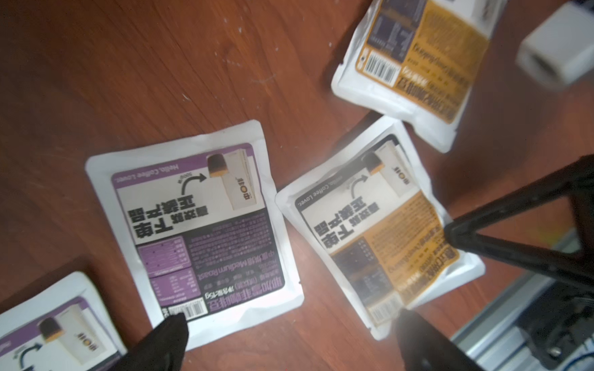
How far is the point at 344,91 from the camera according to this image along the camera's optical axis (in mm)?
149

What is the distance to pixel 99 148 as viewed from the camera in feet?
0.423

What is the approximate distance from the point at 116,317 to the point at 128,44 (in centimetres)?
15.6

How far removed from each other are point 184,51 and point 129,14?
1.20 inches

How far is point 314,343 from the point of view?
17.8cm

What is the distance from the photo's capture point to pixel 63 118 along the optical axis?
123mm

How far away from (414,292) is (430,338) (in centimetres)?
12.9

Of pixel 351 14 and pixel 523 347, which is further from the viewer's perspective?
pixel 523 347

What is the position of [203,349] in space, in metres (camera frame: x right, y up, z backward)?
(-0.068, -0.112, -0.161)

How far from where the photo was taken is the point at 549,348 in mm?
210

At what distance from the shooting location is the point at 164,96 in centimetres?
13.1

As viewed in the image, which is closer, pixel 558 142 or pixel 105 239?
pixel 105 239

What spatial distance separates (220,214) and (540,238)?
0.929ft

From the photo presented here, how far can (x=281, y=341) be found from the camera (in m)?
0.172

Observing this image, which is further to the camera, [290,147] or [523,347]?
[523,347]

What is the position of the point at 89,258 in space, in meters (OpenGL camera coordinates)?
(-0.127, -0.042, -0.136)

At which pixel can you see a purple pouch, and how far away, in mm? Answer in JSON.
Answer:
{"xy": [200, 228], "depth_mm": 143}

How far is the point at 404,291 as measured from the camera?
0.186 metres
